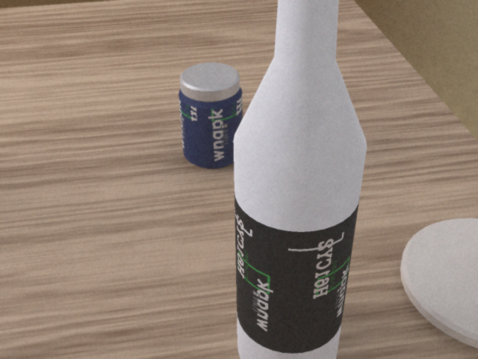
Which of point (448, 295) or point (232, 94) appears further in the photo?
point (232, 94)

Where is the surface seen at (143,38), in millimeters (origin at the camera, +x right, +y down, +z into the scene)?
(-147, -215, 904)

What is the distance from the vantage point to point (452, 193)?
23.49 inches

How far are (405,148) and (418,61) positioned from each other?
223.9 cm

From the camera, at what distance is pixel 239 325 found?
422 millimetres

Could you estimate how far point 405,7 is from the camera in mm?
3270

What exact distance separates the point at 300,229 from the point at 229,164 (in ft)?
1.002

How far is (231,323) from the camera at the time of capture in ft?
1.539

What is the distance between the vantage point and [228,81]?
584mm

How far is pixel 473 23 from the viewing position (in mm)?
3087

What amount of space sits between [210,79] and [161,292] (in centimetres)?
21.7

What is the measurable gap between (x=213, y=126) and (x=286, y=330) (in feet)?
0.869

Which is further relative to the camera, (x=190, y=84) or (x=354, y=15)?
(x=354, y=15)

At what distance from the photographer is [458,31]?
9.864ft

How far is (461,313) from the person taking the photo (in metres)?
0.457

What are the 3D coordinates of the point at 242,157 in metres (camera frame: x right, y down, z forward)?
(0.002, -0.012, 0.326)

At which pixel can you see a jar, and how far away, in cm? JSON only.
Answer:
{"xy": [210, 114], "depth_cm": 58.6}

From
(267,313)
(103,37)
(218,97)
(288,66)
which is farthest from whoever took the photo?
(103,37)
